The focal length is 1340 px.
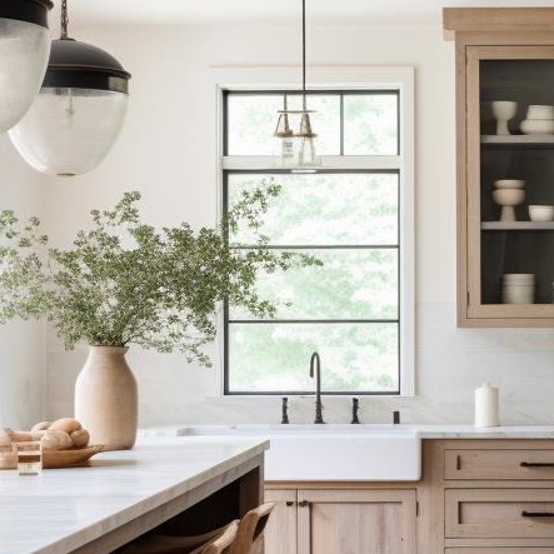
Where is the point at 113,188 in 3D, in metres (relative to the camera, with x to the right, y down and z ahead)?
(-0.79, -0.43, 6.63)

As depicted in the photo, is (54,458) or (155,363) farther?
(155,363)

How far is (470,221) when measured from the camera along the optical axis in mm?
6096

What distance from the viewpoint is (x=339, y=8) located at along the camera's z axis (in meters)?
6.31

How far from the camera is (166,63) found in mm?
6643

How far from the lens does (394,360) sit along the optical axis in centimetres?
657

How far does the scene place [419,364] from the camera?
21.2 feet

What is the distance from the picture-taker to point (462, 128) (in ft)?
20.1

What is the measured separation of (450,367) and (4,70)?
4001 millimetres

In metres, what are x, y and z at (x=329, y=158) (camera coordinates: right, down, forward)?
(0.26, -0.58, 6.63)

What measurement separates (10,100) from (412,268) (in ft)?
12.5

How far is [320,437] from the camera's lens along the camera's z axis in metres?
5.79

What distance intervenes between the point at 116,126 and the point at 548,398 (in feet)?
10.4

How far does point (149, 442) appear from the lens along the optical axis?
492 cm

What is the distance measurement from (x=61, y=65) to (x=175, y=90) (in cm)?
287

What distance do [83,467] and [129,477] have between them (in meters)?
0.39

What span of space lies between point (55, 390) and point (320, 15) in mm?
2222

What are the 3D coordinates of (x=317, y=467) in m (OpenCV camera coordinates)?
(0.17, 0.83, 5.78)

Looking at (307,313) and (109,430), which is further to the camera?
(307,313)

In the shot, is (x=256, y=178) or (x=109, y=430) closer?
(x=109, y=430)

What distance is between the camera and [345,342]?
6.60 metres
